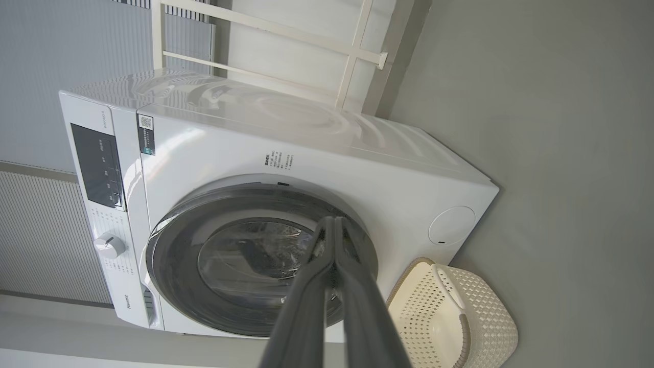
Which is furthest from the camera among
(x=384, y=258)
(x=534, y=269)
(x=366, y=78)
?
(x=366, y=78)

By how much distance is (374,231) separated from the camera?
0.51m

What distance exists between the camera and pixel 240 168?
0.42 metres

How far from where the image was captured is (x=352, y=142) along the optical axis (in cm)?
48.0

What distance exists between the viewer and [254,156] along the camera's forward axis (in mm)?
414

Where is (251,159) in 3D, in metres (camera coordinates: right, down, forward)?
(-0.124, -0.038, 0.417)

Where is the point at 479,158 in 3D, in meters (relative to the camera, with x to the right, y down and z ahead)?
(0.343, -0.055, 0.559)

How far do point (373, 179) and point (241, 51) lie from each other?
0.85 meters

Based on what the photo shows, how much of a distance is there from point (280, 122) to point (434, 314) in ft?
1.92

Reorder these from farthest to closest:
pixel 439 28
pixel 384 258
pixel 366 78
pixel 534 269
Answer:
pixel 366 78 > pixel 439 28 > pixel 384 258 > pixel 534 269

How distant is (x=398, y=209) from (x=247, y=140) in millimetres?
299

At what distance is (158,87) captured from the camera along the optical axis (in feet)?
1.57

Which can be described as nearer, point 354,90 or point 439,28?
point 439,28

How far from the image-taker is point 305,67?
1018 millimetres

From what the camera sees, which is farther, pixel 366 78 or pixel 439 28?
pixel 366 78

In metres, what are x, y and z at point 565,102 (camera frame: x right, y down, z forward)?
(0.384, -0.129, 0.387)

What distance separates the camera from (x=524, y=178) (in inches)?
17.47

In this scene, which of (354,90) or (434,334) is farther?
(354,90)

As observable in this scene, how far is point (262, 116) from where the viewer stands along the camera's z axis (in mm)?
485

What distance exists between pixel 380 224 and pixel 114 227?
20.42 inches

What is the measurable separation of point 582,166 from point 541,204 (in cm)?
8.3

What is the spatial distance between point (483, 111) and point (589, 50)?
22.1 cm

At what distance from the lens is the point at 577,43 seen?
0.38 metres
